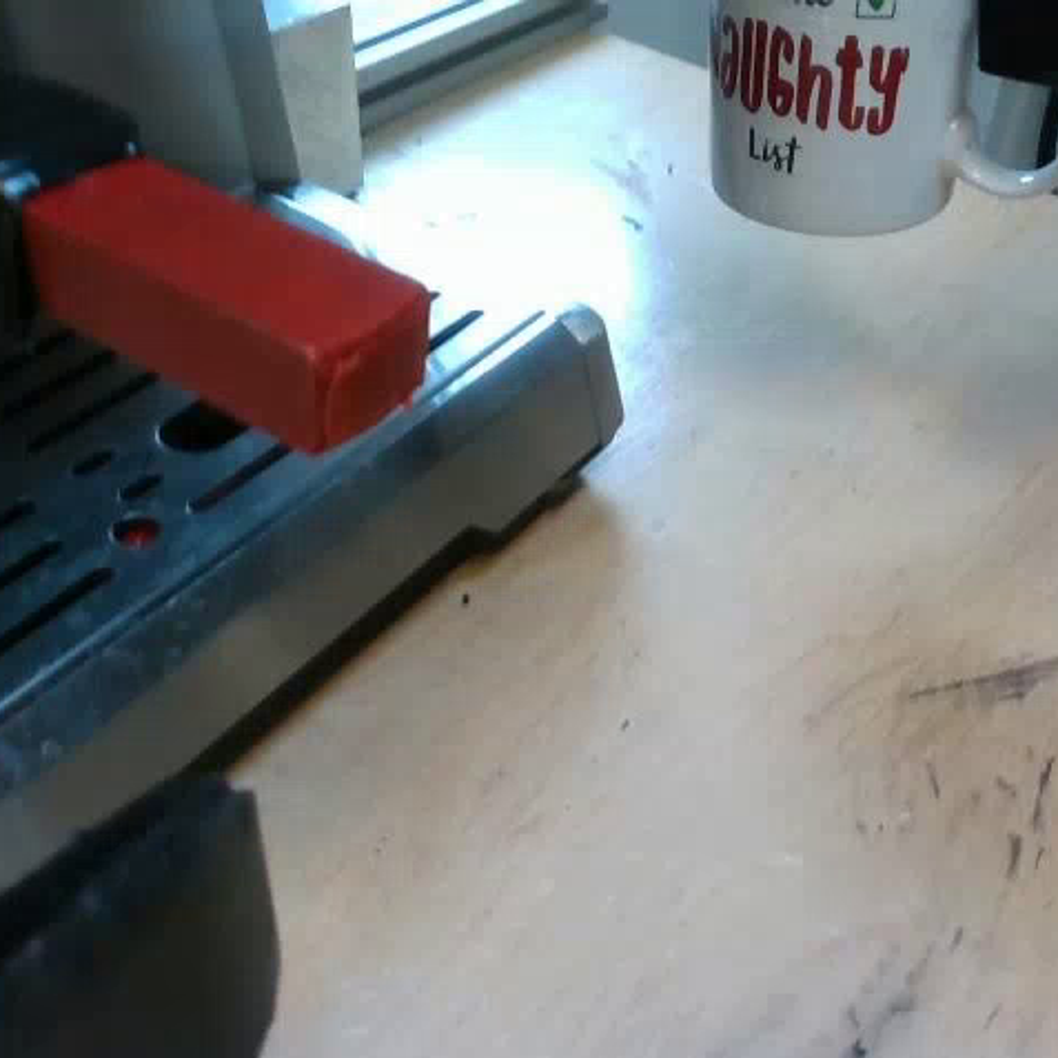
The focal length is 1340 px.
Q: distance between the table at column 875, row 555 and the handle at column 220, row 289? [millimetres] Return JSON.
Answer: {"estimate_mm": 299}
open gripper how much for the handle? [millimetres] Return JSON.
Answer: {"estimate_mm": 24}
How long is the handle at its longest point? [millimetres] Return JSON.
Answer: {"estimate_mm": 49}
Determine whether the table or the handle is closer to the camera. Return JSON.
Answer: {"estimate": "handle"}
